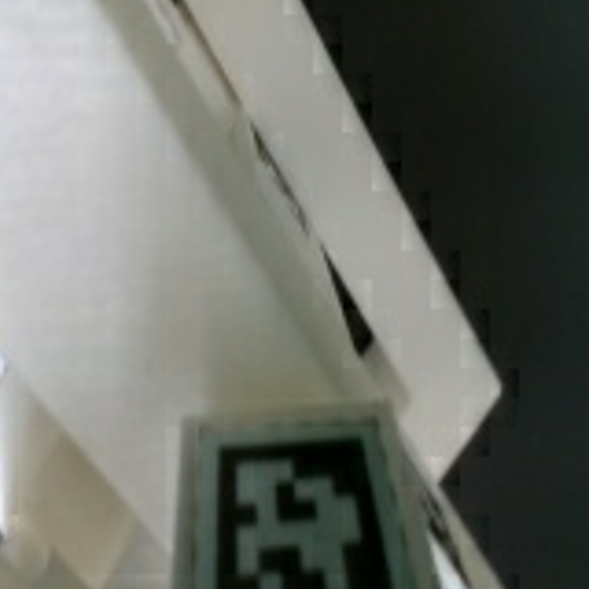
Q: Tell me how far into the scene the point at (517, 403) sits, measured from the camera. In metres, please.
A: 0.214 metres
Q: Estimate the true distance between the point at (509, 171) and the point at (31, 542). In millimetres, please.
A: 164 millimetres
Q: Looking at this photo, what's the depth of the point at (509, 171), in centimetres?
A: 19.5 centimetres
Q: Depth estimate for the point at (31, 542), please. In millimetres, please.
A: 169 millimetres
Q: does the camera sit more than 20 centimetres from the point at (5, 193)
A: No
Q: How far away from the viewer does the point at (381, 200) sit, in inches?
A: 6.3 inches
